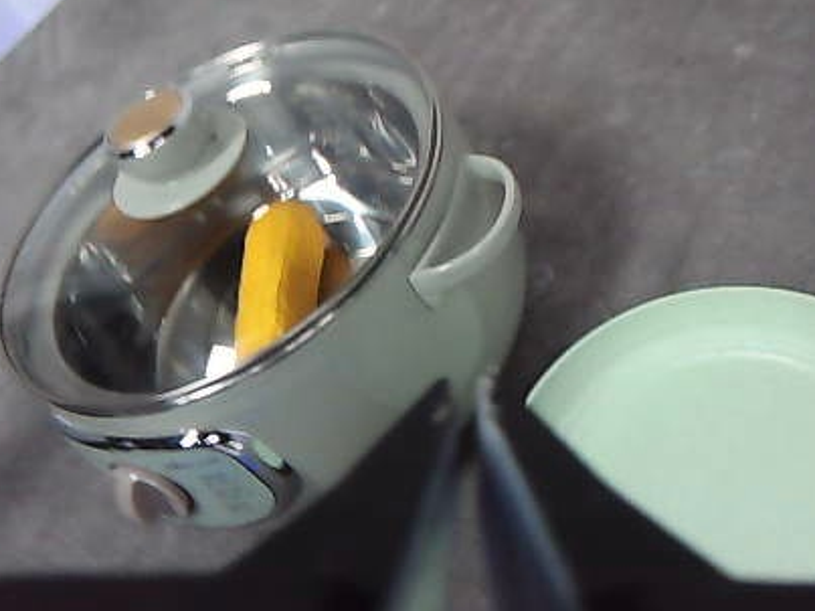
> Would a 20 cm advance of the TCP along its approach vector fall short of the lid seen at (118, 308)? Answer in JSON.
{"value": true}
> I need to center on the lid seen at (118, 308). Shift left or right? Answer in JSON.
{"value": "left"}
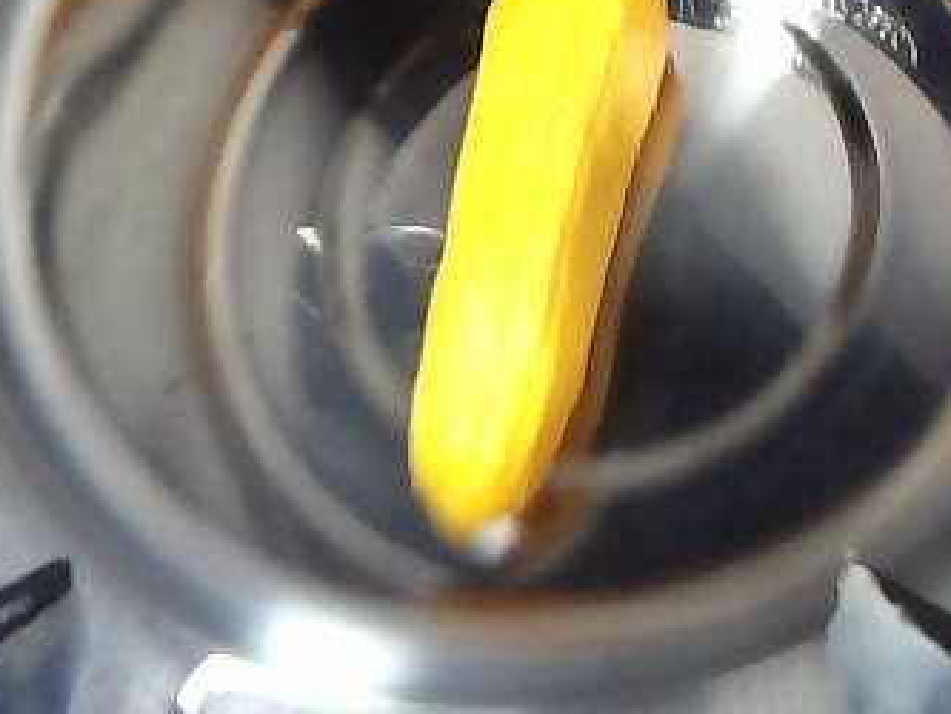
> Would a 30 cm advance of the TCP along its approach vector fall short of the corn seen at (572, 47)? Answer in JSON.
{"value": false}
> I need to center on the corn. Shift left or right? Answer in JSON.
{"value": "right"}
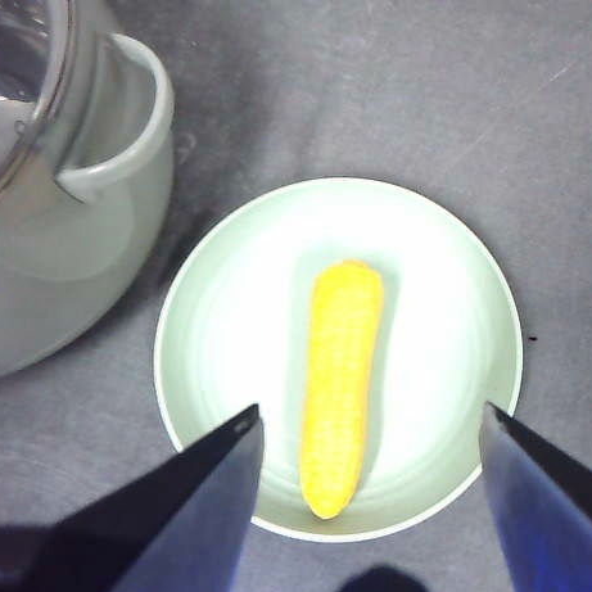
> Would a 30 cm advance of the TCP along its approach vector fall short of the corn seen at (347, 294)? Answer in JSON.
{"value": false}
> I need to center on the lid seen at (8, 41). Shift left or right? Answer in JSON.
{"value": "left"}
